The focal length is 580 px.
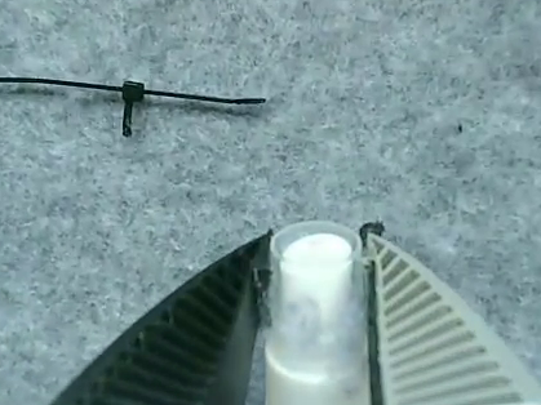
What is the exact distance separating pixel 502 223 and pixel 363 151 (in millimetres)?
37

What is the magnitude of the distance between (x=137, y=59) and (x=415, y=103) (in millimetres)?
72

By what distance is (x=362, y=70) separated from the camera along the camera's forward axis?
0.139 m

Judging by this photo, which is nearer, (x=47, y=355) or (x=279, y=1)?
(x=279, y=1)

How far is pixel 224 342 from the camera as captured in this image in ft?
0.333

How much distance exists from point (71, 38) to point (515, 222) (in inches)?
4.82

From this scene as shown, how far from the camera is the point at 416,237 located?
0.468ft

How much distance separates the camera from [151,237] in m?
0.158

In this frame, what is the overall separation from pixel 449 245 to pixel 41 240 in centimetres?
11.0

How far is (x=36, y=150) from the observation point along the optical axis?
0.532ft

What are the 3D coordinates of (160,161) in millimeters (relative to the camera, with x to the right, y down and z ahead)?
(-29, -11, 154)

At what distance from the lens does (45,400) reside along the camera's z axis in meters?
0.173

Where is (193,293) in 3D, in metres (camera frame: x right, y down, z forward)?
(-0.015, 0.017, 0.113)

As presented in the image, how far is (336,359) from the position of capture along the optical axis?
0.387ft

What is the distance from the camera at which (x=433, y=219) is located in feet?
0.462

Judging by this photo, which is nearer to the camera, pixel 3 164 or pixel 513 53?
pixel 513 53

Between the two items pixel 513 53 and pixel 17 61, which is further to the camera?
pixel 17 61

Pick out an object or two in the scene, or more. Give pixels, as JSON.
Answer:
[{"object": "black cable tie", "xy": [131, 92]}]
